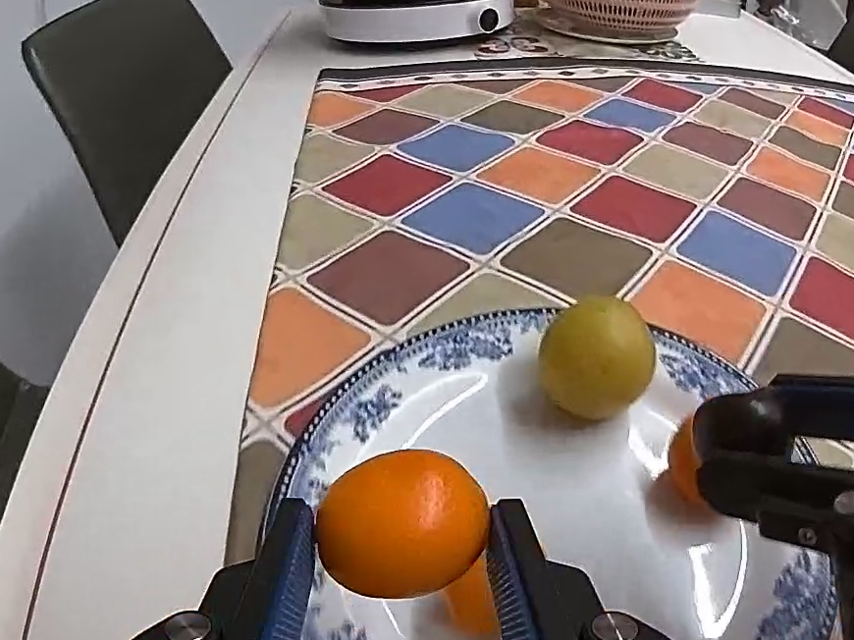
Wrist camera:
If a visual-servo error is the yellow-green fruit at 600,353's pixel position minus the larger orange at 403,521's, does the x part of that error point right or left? Right.
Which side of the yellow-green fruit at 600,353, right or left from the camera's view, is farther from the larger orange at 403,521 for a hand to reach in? Right.
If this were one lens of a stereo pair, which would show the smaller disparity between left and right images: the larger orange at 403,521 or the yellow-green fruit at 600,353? The yellow-green fruit.
